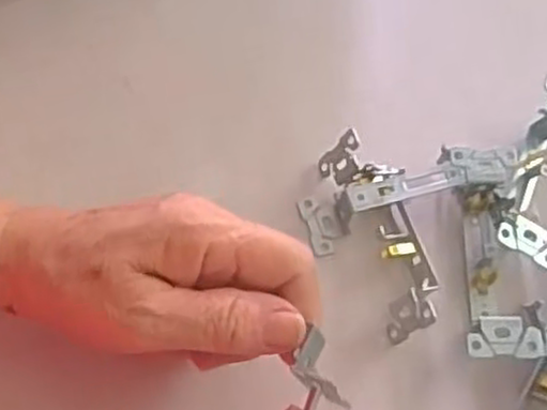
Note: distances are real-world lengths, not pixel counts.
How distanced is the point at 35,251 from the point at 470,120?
252 millimetres

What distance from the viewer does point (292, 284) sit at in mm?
309

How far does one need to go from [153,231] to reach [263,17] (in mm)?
208

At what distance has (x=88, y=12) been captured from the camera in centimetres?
45.0

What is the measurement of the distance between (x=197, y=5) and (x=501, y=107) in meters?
0.182

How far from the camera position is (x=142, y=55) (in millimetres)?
438

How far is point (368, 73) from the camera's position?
1.472ft

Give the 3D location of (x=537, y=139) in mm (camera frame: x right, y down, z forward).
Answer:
(143, -35, 435)

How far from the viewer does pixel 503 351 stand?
0.359 metres

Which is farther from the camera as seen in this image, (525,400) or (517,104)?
(517,104)

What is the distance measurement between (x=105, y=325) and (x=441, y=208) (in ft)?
0.641

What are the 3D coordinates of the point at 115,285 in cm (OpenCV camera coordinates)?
(-6.0, 3.0, 29.1)

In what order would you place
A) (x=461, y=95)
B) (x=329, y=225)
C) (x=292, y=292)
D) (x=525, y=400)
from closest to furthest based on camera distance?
(x=292, y=292)
(x=525, y=400)
(x=329, y=225)
(x=461, y=95)

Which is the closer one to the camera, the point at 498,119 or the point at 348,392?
the point at 348,392

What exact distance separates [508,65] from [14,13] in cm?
28.6

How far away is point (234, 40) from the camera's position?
1.479 feet

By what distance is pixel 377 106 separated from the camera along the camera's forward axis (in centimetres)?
43.8

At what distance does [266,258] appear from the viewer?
304 mm

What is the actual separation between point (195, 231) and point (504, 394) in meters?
0.175

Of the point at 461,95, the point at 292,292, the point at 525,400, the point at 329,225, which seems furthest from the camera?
the point at 461,95

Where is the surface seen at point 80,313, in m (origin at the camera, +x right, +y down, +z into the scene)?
(-0.074, 0.042, 0.295)

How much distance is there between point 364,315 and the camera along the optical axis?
0.380 meters

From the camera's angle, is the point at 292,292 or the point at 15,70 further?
the point at 15,70
